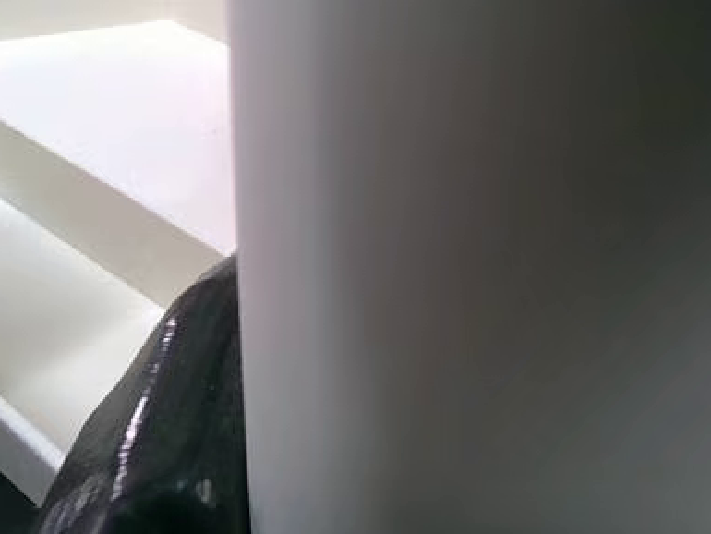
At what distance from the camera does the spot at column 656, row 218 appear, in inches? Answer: 2.0 inches.
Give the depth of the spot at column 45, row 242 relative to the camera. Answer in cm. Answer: It's about 17.7 centimetres away.
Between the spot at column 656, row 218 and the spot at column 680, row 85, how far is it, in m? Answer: Just about 0.010 metres.
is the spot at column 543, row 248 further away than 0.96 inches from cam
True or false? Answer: True.
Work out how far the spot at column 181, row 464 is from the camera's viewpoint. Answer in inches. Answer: Estimated at 2.3 inches.
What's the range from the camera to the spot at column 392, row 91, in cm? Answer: Looks like 5.0 centimetres.
